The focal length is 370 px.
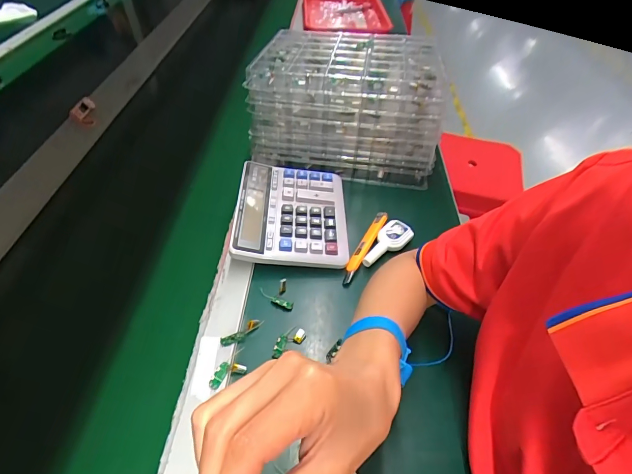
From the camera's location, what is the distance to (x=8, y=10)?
42.62 inches

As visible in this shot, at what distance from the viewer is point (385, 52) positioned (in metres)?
0.612

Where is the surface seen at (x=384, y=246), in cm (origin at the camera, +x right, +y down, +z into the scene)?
(9.4, 1.4, 50.9)

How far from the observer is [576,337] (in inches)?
8.65

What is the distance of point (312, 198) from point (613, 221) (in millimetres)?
368

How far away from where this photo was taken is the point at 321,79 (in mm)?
547

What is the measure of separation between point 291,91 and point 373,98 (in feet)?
0.398

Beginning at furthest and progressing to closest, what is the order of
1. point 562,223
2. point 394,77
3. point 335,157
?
1. point 335,157
2. point 394,77
3. point 562,223

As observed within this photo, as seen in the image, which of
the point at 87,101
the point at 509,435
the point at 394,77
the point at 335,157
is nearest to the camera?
the point at 509,435

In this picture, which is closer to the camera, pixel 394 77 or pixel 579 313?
pixel 579 313

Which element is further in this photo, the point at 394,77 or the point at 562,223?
the point at 394,77

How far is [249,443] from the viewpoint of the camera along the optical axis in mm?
164

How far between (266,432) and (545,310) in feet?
0.709

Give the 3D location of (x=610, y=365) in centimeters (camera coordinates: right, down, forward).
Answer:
(16.1, 7.0, 20.5)

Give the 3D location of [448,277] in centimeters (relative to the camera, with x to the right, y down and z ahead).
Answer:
(12.5, 3.8, 35.4)

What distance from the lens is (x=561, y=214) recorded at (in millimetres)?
265

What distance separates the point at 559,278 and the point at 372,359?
14.3 cm

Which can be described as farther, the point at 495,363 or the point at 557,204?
the point at 495,363

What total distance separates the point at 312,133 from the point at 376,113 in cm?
10.2

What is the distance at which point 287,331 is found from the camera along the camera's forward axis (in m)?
0.437

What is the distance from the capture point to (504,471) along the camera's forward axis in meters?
0.304

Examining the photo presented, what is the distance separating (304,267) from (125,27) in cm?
168.8

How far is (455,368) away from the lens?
0.418m
